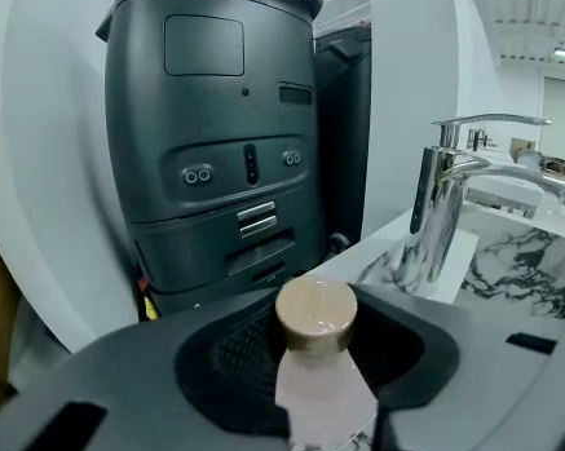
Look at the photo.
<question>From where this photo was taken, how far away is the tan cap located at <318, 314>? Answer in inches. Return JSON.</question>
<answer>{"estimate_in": 3.3}</answer>
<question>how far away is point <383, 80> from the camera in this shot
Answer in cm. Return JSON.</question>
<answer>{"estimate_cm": 39.2}</answer>
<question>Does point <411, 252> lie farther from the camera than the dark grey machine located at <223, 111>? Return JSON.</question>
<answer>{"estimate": false}</answer>
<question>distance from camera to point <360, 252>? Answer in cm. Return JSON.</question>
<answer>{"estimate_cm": 19.7}</answer>
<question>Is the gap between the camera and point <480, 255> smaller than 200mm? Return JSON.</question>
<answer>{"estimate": false}</answer>
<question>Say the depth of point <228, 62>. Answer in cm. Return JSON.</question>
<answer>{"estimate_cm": 30.2}</answer>
